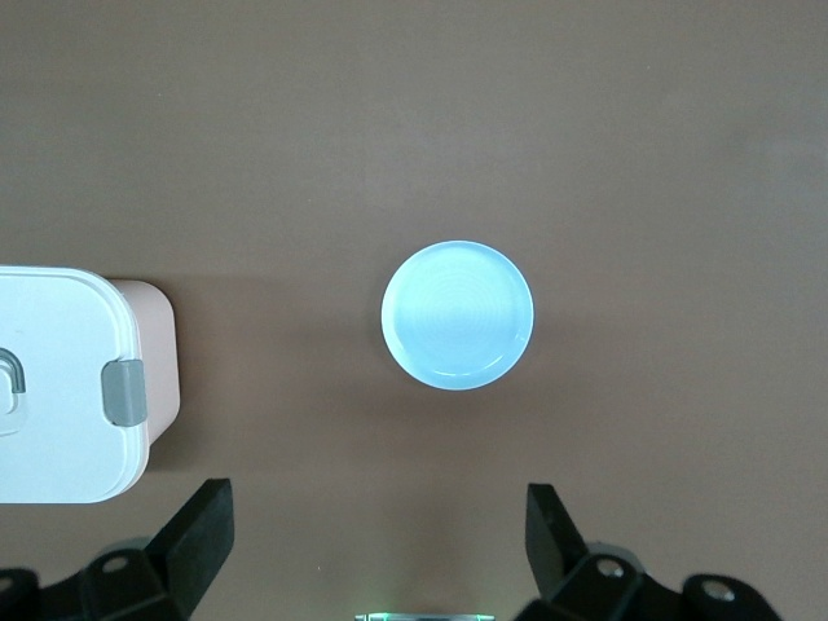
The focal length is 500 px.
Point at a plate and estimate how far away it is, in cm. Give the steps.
Position in the image: (458, 313)
Endpoints: (403, 369), (511, 262)
Span in the image = √((511 − 403)² + (369 − 262)²) = 152 px
Physical span ≈ 18.5 cm
Depth = focal length × physical span / span in the image = 500 × 18.5 / 152 = 60.9 cm
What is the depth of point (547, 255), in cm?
61.6
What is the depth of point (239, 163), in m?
0.598
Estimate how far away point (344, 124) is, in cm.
59.0
